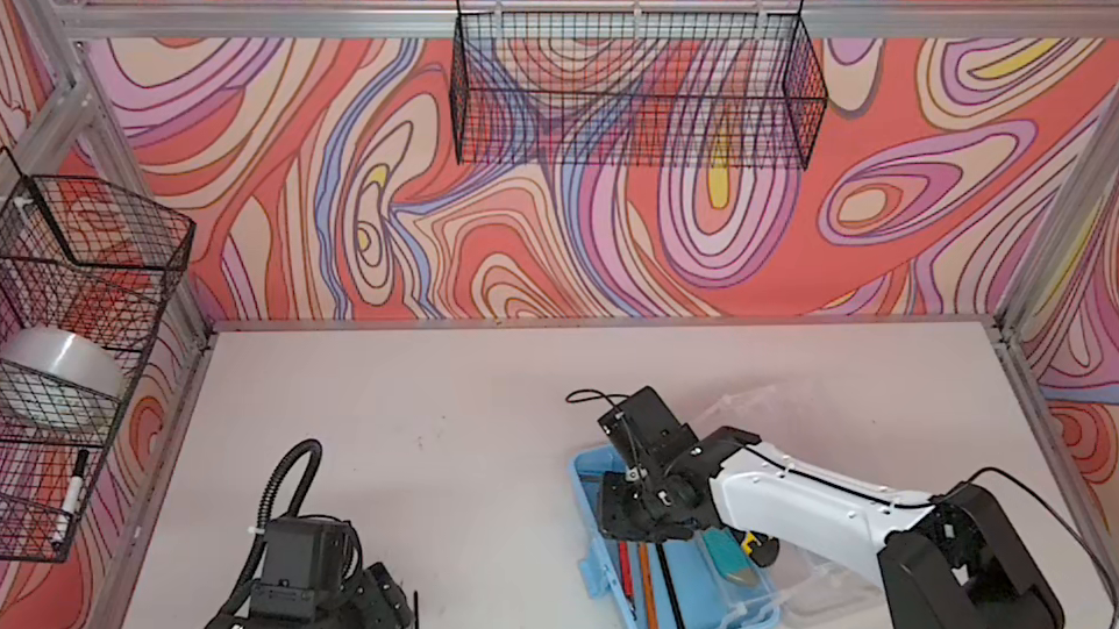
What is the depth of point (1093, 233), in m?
1.103
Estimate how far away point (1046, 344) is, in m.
1.217
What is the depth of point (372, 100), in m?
1.024
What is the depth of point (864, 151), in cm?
107.0
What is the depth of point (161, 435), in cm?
116.6
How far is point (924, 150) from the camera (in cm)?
107.9
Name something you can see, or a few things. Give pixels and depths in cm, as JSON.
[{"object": "silver tape roll", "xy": [57, 379], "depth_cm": 71.2}]
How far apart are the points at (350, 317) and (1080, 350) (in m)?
1.012
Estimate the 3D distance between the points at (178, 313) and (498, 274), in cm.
45.9
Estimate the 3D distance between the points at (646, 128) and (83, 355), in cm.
67.4
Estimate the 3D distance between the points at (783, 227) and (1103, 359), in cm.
43.6
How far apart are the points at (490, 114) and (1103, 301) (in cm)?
80.4
